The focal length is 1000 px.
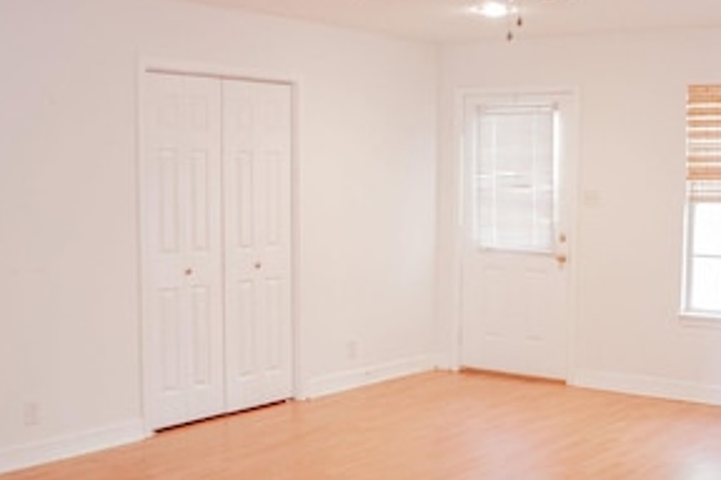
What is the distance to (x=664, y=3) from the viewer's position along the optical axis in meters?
5.44

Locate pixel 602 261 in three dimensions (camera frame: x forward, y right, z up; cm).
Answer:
(691, 169, -15)

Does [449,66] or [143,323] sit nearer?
[143,323]

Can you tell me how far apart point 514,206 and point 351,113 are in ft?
4.62

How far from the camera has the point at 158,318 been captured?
5874 millimetres

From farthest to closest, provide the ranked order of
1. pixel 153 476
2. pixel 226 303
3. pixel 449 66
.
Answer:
pixel 449 66 → pixel 226 303 → pixel 153 476

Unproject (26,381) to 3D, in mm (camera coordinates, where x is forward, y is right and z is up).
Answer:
(5261, -1691, -723)

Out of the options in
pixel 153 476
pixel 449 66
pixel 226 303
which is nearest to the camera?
pixel 153 476

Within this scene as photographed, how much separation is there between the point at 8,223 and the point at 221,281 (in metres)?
1.42

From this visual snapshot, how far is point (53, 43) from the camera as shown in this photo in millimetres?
5314

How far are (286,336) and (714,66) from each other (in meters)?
3.30

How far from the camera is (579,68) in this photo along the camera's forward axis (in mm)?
6922

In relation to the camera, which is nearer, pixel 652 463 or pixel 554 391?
pixel 652 463

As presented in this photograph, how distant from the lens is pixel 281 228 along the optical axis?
259 inches

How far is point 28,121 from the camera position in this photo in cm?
522

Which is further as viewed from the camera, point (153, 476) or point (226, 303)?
point (226, 303)

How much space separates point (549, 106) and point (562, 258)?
1.10 m

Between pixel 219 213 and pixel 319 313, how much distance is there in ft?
3.56

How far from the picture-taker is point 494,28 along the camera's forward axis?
675 centimetres

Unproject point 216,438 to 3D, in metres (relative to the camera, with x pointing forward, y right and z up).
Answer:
(5.77, -0.81, -1.13)

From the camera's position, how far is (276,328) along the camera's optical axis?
21.6 ft

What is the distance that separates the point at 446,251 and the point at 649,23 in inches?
92.6

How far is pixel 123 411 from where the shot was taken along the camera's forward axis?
18.7 feet
